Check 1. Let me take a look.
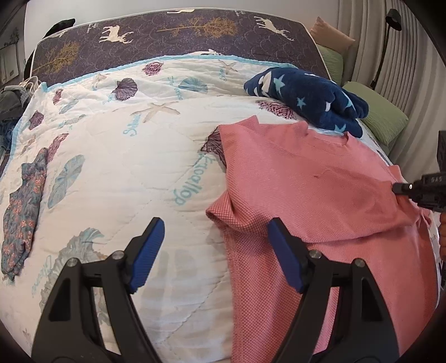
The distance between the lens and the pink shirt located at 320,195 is 16.5 centimeters.
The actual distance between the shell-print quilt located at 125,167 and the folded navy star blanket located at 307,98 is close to 33.6 centimeters.
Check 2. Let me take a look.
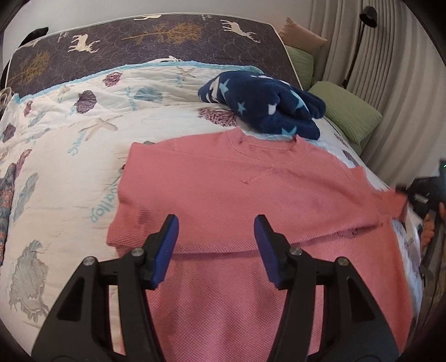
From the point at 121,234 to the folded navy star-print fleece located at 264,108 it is 28.1 centimeters.
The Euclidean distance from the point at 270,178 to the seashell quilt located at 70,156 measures 31.9 centimeters.
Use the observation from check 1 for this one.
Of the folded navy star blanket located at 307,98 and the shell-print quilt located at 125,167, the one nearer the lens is the shell-print quilt.
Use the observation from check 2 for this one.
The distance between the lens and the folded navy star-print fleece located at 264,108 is 27.6 centimeters.
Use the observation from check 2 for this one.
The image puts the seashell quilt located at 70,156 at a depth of 21.2 centimeters.
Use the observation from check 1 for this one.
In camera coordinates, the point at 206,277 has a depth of 11.2 centimeters.
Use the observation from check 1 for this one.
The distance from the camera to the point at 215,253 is 12.7 centimeters.
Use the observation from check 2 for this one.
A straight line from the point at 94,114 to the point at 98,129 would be 28.3 centimeters long.
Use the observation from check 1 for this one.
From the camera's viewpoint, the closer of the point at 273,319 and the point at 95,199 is the point at 273,319.
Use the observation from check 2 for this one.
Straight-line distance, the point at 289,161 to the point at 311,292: 22.6 centimeters.
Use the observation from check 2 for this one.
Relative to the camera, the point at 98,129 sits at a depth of 27.1 centimeters.
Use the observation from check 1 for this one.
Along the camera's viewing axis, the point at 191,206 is 15.7 centimeters out.
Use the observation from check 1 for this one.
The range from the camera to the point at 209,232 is 13.9 centimeters.
